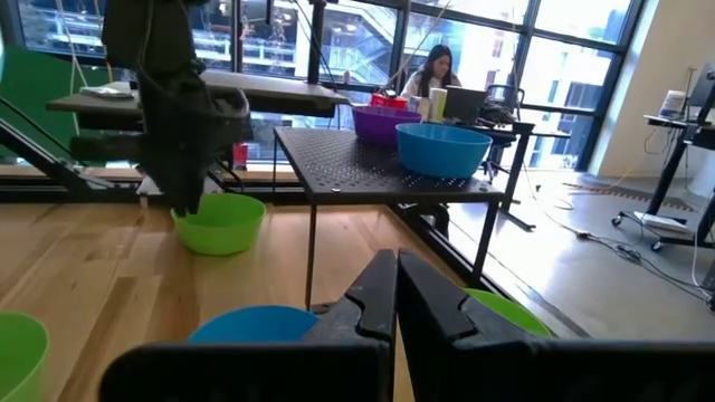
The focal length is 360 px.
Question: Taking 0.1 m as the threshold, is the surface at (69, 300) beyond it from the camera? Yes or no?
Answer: Yes

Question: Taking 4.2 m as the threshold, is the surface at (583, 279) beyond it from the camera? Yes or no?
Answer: No

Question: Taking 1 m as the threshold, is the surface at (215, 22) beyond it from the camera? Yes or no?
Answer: Yes

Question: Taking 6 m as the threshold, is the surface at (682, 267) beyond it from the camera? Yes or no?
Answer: No

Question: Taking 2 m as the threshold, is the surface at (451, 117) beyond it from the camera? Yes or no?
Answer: Yes

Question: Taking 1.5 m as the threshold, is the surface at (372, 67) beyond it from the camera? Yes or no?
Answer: Yes

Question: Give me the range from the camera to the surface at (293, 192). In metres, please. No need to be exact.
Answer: 0.7 m

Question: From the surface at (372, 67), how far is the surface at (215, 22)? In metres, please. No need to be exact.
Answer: 1.4 m

